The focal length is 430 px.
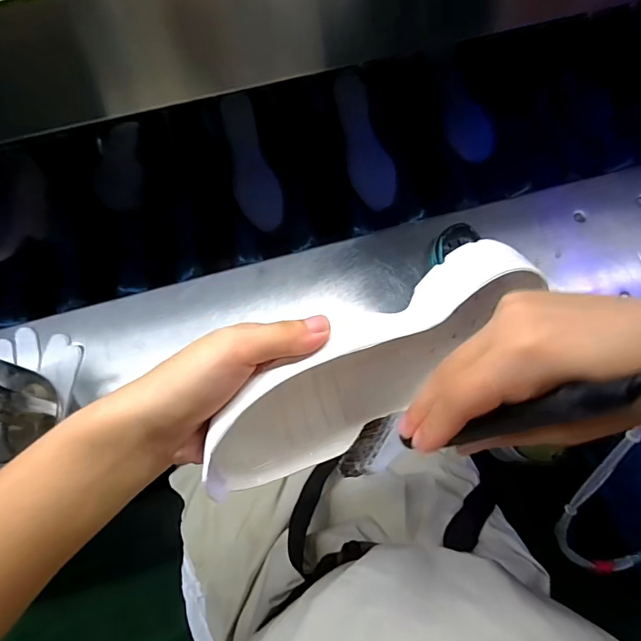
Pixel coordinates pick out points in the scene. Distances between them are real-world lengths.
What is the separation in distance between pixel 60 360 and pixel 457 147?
0.712 meters

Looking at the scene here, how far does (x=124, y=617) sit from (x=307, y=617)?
5.389 feet

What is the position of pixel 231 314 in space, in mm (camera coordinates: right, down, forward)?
(-128, -9, 616)

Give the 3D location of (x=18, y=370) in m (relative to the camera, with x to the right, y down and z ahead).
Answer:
(-0.389, 0.065, 0.549)

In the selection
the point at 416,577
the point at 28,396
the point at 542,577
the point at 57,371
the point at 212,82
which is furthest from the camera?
the point at 212,82

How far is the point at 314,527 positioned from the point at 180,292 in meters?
0.360

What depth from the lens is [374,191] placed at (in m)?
0.728

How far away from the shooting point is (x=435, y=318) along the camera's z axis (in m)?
0.248

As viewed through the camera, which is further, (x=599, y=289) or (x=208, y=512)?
(x=599, y=289)

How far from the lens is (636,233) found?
684 millimetres

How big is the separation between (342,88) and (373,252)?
0.940 ft

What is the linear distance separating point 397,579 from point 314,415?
10.8 cm

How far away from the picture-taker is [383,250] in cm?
66.1

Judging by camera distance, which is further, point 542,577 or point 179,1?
point 179,1

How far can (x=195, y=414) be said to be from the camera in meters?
0.207

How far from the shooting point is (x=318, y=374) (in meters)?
0.248

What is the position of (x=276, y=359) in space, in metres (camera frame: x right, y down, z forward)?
(-0.023, 0.020, 0.218)

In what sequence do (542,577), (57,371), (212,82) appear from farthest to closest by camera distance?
(212,82)
(57,371)
(542,577)

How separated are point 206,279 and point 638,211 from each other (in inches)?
27.21

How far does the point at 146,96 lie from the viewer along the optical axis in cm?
68.3

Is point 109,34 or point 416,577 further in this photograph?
point 109,34

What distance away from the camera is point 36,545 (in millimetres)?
202

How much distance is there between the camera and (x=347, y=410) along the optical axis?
28.0cm
